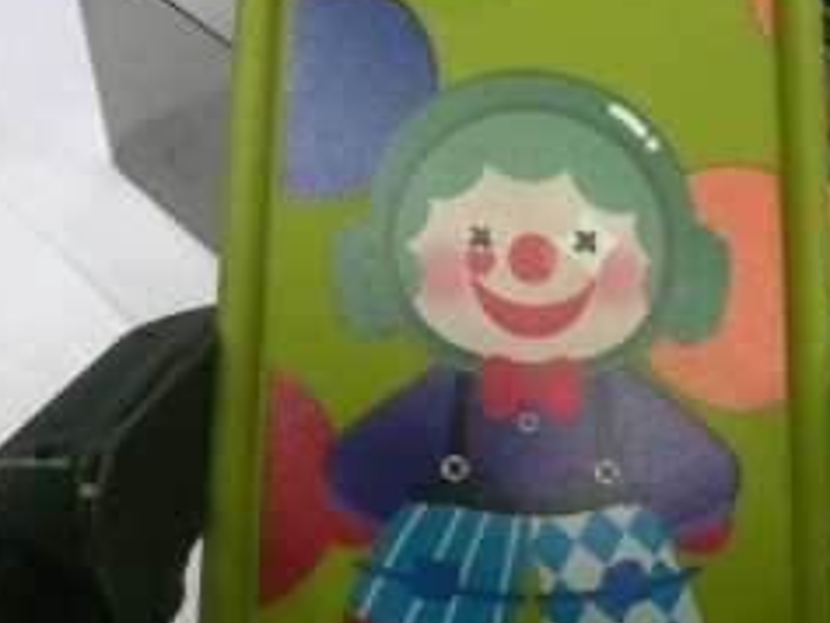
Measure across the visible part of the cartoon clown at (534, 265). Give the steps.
True size ~ 5.9 cm
Edges: (528, 616), (538, 73)
Size in pixels = sqrt((538 - 528)**2 + (616 - 73)**2) = 543 px
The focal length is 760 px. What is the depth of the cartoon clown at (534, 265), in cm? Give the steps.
Depth = focal length * true size / size in pixels = 760 * 5.9 / 543 = 8.3 cm
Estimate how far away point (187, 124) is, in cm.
24.6
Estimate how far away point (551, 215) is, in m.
0.084
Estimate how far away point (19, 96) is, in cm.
32.4
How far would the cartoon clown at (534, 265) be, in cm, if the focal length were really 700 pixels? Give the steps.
Depth = focal length * true size / size in pixels = 700 * 5.9 / 543 = 7.6 cm
